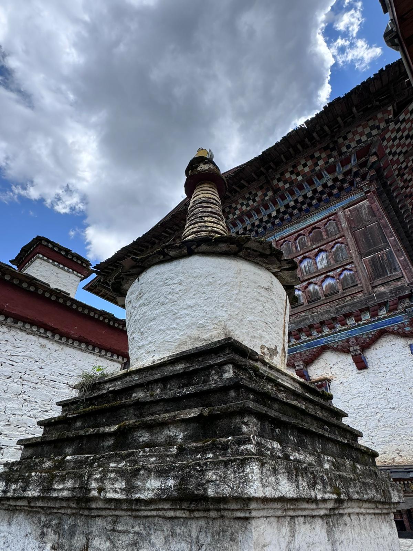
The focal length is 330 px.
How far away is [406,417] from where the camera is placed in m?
6.29

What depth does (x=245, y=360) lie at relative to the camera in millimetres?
2174

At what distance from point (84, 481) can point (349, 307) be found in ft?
22.7

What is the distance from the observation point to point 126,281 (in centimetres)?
320

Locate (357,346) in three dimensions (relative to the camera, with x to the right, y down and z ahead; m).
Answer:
(3.28, 1.56, 7.27)

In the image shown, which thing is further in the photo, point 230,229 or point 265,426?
point 230,229

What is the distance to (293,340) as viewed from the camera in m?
8.38

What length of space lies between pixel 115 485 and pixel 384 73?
8933 mm

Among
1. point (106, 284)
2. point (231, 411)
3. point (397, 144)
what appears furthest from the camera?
point (106, 284)

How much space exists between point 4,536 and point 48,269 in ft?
29.5

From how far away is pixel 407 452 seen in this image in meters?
6.08

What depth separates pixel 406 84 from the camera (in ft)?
24.7

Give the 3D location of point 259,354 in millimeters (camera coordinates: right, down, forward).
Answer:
(382, 570, 2398)

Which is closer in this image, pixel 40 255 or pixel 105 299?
pixel 40 255

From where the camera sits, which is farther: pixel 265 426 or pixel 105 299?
pixel 105 299

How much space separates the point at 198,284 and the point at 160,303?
14.2 inches

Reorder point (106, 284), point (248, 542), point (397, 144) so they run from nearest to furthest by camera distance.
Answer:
1. point (248, 542)
2. point (397, 144)
3. point (106, 284)

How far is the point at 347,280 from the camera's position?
806 centimetres

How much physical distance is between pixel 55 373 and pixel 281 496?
5.77 meters

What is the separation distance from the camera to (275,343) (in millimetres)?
2719

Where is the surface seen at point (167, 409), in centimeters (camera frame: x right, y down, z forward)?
(-25, 84, 209)

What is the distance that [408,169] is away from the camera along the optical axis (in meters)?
9.54

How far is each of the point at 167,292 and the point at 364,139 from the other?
7889 mm
